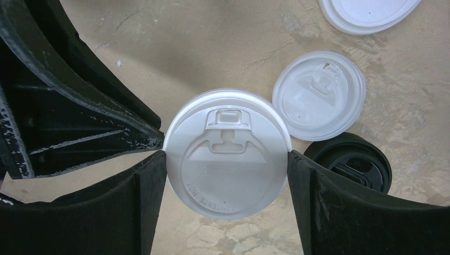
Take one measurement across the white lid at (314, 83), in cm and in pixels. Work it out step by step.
Real span ~ 9.0 cm
Opposite edges: (299, 57), (342, 132)
Span in the image = sqrt((342 - 299)**2 + (132 - 57)**2) = 86 px
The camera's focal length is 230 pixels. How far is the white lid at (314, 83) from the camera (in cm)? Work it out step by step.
Distance = focal length * real span / span in the image = 230 * 9.0 / 86 = 24.1 cm
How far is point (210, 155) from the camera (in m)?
0.143
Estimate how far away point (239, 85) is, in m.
0.250
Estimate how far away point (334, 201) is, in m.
0.082
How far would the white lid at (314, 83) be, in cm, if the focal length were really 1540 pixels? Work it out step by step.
Distance = focal length * real span / span in the image = 1540 * 9.0 / 86 = 161.2 cm
